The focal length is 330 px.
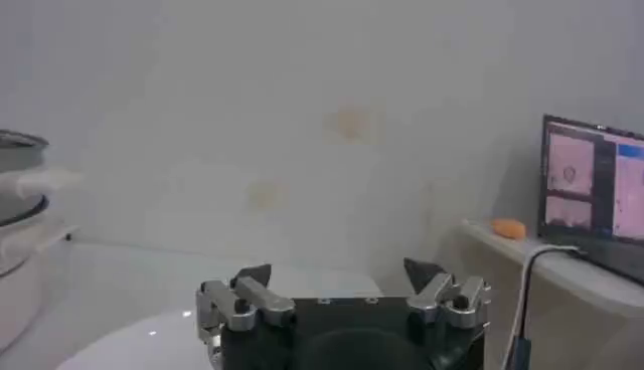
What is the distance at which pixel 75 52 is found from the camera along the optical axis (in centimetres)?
58.6

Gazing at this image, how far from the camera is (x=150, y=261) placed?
2.017 feet

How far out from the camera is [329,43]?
631 millimetres

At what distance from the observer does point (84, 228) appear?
2.107 ft

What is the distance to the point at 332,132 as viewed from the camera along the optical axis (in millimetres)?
667

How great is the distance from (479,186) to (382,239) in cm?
24.1

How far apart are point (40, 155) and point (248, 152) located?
1.095ft

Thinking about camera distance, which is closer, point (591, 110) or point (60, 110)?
point (60, 110)

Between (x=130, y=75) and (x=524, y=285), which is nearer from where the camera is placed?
(x=524, y=285)

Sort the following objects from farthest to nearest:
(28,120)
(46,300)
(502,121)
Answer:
(502,121), (28,120), (46,300)

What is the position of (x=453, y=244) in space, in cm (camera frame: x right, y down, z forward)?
(28.4, 11.9, 74.3)

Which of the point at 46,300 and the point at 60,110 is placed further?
the point at 60,110

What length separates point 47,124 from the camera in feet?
1.955

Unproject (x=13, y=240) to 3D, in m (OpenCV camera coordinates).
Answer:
(-0.300, 0.047, 0.317)

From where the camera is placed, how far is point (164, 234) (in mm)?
666

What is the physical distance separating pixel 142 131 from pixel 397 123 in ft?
1.624

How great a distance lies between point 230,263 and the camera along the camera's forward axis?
67.0cm

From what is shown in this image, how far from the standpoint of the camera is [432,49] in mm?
655

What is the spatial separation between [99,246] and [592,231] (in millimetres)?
974

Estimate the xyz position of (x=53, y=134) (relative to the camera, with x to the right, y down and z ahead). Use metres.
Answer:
(-0.496, -0.104, 0.600)

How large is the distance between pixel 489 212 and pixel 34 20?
945 mm

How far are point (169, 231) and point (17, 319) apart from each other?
12.28 inches

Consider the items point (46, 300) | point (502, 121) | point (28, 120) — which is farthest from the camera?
point (502, 121)
